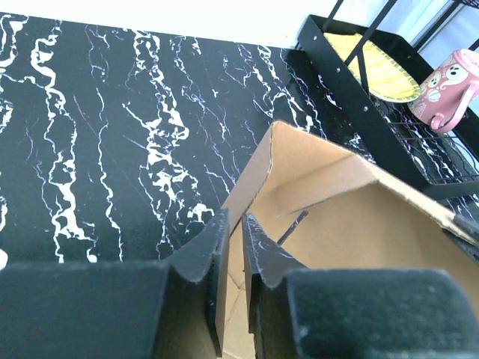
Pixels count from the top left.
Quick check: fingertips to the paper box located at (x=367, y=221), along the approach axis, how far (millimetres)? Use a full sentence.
To be level with the paper box located at (x=367, y=221), the gripper must still advance 44 millimetres.

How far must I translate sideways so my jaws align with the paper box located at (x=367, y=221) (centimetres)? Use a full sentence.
The off-center distance of the paper box located at (x=367, y=221) from the gripper centerline is 10.2 centimetres right.

